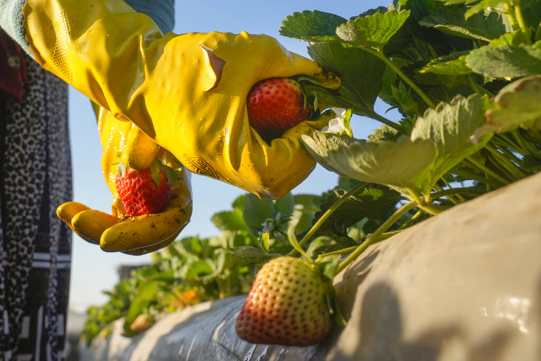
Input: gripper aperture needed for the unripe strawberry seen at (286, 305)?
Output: Approximately 41 millimeters.
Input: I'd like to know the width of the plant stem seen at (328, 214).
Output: roughly 3 millimeters
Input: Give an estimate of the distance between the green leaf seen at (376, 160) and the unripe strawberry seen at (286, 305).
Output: They're about 75 millimeters apart.
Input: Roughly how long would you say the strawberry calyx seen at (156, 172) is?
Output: Looks like 43 millimeters.
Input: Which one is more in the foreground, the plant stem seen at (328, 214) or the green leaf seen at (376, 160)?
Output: The green leaf, I think.
